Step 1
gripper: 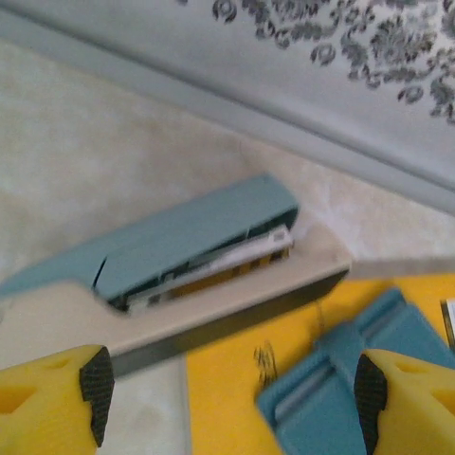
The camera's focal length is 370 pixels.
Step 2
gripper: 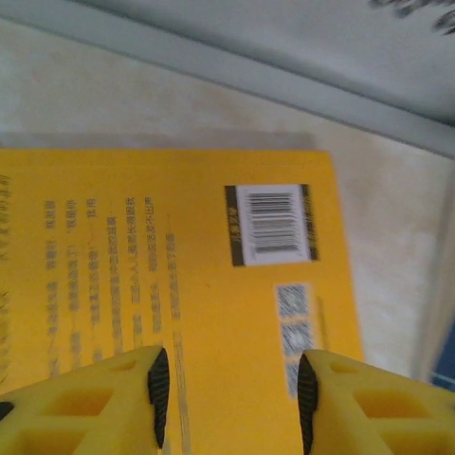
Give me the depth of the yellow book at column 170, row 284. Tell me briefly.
15.0 centimeters, roughly.
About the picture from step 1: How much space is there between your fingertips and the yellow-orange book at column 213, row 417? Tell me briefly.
roughly 9.9 centimeters
